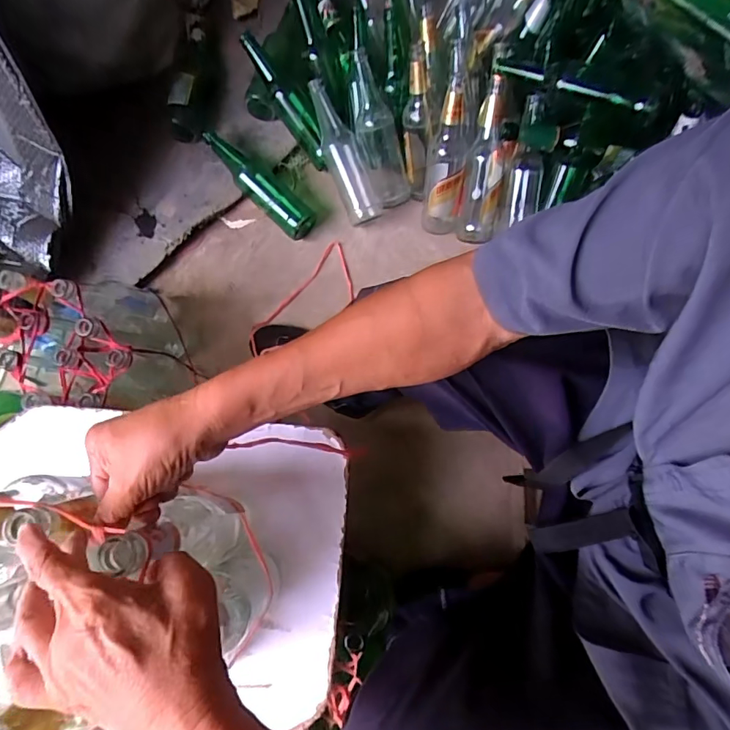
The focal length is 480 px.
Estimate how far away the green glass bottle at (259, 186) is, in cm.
93.0
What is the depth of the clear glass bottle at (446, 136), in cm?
85.0
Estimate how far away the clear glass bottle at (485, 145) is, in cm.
86.8
